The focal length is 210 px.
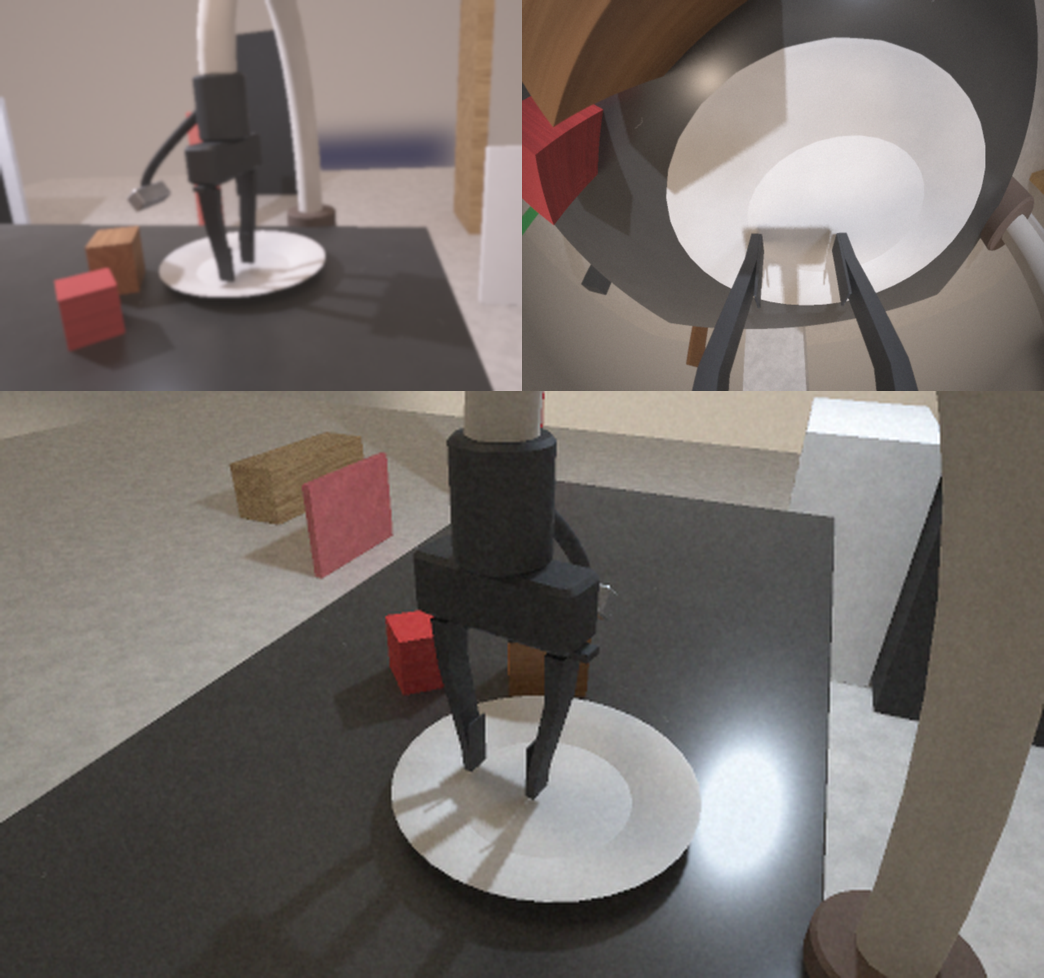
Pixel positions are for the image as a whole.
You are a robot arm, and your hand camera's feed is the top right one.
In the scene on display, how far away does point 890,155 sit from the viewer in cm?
10.4

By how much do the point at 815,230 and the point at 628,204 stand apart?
142 millimetres

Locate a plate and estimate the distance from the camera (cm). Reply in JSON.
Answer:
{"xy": [827, 167], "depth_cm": 10.9}

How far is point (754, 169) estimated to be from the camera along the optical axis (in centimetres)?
10.6

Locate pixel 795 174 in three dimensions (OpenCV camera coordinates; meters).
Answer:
(0.007, -0.011, 0.112)

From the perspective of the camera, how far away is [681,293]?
8.76 inches

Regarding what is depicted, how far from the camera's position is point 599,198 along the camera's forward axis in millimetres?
125

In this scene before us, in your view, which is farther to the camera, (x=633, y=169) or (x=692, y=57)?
(x=633, y=169)

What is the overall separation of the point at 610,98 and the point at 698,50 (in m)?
0.061

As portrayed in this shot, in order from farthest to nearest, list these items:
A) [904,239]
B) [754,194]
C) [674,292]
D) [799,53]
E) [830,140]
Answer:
[674,292]
[904,239]
[754,194]
[830,140]
[799,53]

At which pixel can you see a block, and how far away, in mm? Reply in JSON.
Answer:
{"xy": [564, 160], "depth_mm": 65}

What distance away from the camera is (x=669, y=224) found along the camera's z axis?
5.58 inches

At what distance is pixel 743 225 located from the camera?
134mm

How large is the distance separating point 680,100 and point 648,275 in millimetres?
210

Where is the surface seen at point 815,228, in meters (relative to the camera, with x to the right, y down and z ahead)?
(0.022, 0.022, 0.139)

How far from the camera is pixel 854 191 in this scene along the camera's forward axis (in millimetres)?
120

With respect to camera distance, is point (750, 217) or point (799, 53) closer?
point (799, 53)

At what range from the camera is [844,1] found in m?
0.059

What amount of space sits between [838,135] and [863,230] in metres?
0.078
